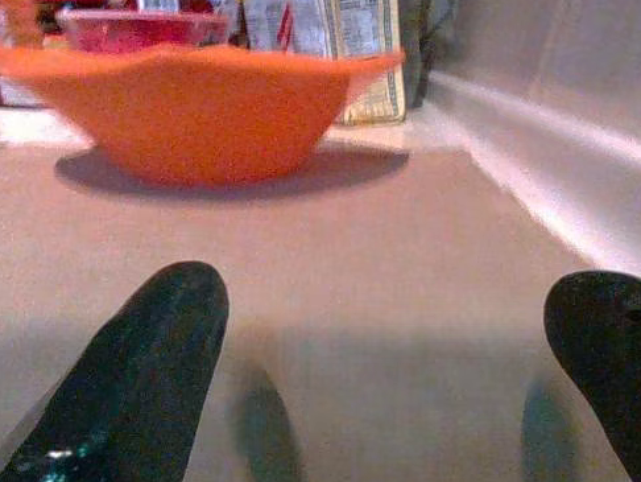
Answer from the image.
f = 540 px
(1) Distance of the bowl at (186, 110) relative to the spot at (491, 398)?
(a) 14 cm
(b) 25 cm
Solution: (a) 14 cm
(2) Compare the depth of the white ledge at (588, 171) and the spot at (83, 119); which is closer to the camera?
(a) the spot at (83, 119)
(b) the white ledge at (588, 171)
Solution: (b) the white ledge at (588, 171)
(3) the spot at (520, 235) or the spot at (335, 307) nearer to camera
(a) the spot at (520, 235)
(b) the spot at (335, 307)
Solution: (b) the spot at (335, 307)
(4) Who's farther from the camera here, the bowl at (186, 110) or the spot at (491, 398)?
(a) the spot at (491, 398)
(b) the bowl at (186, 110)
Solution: (b) the bowl at (186, 110)
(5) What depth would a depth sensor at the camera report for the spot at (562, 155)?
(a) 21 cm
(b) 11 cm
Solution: (a) 21 cm
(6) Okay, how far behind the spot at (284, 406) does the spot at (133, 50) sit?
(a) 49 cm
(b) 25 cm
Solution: (b) 25 cm
